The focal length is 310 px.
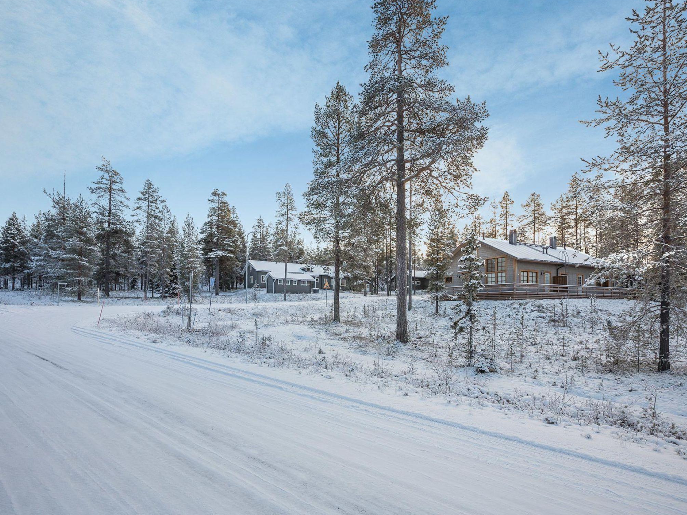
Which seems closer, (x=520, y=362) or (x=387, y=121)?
(x=520, y=362)

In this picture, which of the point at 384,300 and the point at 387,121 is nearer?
the point at 387,121

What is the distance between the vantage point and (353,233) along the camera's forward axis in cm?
1520

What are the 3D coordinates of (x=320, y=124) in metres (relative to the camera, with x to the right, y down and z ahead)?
(-1.41, -8.19, 19.11)

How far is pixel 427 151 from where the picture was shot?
1139cm

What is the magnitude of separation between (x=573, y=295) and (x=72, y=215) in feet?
166

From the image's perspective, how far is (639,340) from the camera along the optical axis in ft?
31.4

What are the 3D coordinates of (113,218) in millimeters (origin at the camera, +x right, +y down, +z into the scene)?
(-27471, -4647, 37229)

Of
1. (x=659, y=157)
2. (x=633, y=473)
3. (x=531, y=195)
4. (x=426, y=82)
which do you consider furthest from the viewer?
(x=531, y=195)

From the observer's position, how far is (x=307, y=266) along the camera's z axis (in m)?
43.0

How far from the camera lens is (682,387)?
27.9ft

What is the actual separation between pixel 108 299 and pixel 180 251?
52.5 feet

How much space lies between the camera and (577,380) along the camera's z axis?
8893 millimetres

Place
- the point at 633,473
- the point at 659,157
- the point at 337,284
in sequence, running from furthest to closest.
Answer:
1. the point at 337,284
2. the point at 659,157
3. the point at 633,473

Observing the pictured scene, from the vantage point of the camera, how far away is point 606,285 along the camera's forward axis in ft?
111

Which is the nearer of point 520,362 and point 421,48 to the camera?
point 520,362

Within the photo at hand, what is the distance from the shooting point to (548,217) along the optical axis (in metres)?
47.1

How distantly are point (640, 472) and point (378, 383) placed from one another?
419 centimetres

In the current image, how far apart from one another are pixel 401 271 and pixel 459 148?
5276mm

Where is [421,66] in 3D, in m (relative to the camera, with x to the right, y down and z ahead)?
(3.21, -7.86, 12.81)

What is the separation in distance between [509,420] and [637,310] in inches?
362

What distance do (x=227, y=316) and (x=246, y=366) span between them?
14599 millimetres

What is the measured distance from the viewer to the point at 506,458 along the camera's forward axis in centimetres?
370
